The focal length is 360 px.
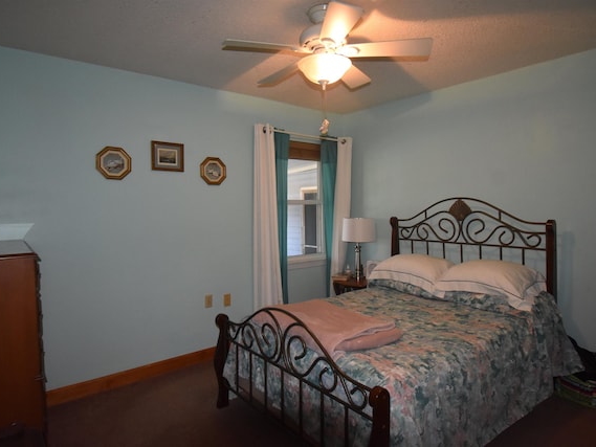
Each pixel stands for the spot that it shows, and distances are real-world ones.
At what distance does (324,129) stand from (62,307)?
234cm

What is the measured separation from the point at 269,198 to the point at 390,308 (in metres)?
1.65

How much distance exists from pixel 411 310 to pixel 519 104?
197 cm

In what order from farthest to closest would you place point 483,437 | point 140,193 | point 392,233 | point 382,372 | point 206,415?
1. point 392,233
2. point 140,193
3. point 206,415
4. point 483,437
5. point 382,372

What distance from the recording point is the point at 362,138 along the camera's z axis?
4.30 m

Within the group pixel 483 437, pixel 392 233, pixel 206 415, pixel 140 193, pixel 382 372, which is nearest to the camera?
pixel 382 372

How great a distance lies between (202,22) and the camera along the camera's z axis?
2151 millimetres

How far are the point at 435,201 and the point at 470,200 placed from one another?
0.36 metres

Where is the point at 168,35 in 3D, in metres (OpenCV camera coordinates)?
(-0.85, -1.23, 2.30)

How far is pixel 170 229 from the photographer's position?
3.16 metres

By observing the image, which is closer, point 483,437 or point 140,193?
point 483,437

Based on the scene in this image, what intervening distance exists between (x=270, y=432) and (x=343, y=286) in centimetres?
185

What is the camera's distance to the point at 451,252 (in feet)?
11.5

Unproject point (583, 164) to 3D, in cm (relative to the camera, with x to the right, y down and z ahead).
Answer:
(214, -44, 276)

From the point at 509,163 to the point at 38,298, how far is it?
11.8ft

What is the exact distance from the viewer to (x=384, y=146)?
160 inches

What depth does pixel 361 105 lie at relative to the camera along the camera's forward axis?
13.3ft

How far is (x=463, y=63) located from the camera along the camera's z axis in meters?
2.86

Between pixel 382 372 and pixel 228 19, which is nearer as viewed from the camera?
pixel 382 372

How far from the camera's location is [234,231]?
3568mm

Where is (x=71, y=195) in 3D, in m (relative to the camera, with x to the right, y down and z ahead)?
(-1.73, -0.22, 2.67)

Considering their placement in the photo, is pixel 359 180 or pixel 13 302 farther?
pixel 359 180

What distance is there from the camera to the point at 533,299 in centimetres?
257
